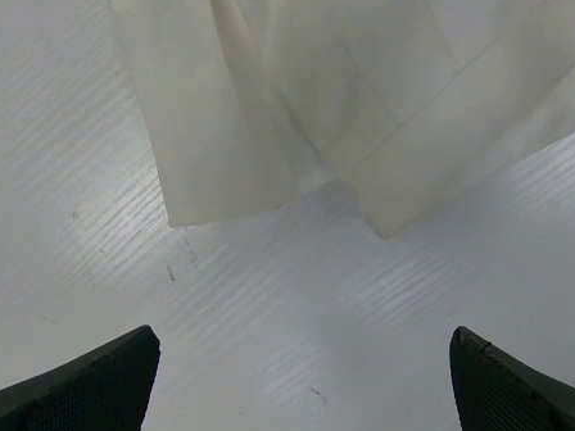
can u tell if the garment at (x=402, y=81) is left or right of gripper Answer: I'd say right.
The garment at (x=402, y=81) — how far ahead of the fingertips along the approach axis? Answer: 13.5cm ahead.
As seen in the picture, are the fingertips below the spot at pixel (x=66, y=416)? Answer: No.
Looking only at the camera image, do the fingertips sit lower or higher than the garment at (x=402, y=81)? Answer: In the camera image, the fingertips appear lower than the garment at (x=402, y=81).
